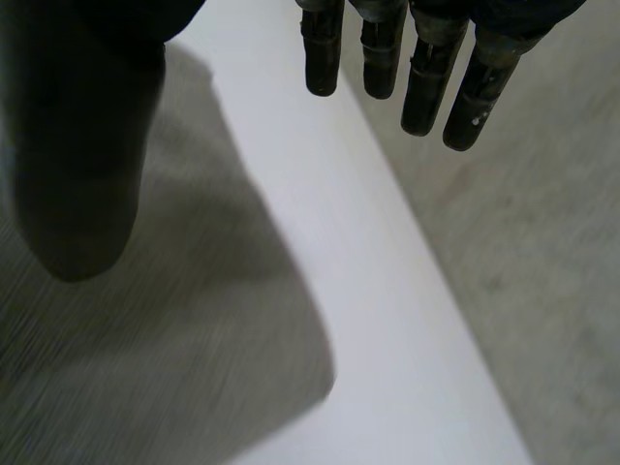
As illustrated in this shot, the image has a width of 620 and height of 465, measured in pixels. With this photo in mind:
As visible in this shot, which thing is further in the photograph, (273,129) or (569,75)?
(569,75)

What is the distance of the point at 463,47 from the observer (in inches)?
25.63

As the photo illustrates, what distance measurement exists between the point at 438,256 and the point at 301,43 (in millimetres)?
451

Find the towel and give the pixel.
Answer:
(146,359)

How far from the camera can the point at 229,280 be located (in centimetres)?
28.0

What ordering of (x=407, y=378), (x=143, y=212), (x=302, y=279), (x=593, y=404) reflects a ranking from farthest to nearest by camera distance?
(x=593, y=404), (x=407, y=378), (x=302, y=279), (x=143, y=212)

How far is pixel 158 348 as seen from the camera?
21.9 centimetres

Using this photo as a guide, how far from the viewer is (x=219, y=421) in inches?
8.98

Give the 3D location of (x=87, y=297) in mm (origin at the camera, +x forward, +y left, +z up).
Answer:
(201, 116, -36)

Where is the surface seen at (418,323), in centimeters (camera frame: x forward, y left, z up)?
(50.9, -14.9, -12.5)

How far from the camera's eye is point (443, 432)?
0.426m

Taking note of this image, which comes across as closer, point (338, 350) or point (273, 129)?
point (338, 350)

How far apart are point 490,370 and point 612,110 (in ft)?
1.438

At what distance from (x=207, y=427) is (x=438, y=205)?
22.58 inches

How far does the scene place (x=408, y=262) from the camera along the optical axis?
58.9 cm

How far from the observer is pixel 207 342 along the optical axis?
0.805ft

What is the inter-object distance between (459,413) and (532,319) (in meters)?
0.226

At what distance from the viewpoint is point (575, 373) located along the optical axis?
57.2cm
